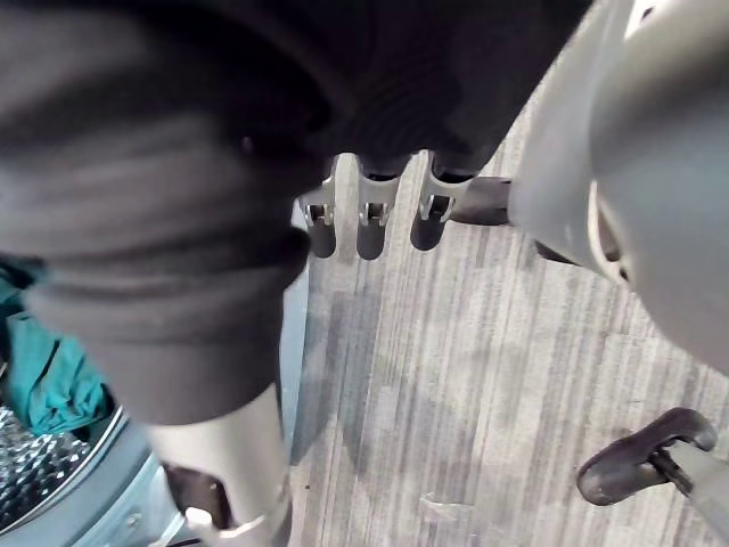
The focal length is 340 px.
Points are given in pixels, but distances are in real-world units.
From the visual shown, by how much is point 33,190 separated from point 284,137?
0.108 feet

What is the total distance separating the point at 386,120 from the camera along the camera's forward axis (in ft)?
0.233

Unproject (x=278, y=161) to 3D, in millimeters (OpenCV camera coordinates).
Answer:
(-12, -20, 53)

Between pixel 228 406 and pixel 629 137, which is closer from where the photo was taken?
pixel 228 406

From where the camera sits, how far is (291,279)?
0.206ft

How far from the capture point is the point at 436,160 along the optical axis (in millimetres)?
116

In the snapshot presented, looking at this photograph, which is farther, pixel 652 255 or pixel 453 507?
pixel 453 507

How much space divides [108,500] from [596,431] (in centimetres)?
64.4

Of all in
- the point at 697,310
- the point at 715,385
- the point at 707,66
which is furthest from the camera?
the point at 715,385

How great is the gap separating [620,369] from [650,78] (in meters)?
0.565

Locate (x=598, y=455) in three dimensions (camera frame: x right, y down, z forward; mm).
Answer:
(375, 261, 527)

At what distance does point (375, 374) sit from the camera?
61.7cm

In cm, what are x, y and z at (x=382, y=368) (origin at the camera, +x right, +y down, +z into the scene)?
(4.6, 14.7, 61.3)

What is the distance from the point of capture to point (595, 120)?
12.9cm

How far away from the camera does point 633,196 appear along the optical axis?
0.110 metres

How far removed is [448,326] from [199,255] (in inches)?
22.20

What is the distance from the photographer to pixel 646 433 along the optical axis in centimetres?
50.6

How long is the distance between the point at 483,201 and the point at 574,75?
1.354 feet

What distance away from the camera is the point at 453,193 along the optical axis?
0.144 meters

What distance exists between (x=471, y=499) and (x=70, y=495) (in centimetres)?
55.9

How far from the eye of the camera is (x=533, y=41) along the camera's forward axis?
0.058 meters

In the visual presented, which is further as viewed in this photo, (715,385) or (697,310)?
(715,385)

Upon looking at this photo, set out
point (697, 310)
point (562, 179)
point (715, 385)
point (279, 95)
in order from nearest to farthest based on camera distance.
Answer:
point (279, 95) → point (697, 310) → point (562, 179) → point (715, 385)
